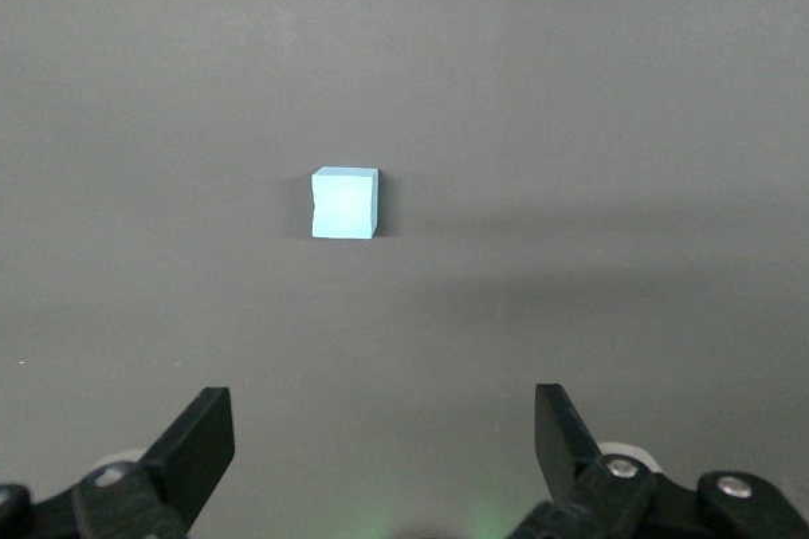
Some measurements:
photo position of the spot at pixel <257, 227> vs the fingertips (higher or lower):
higher
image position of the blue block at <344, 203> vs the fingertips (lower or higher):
higher
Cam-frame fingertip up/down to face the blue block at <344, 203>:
up
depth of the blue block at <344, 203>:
0.498 m
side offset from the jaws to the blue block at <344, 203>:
0.062 m left
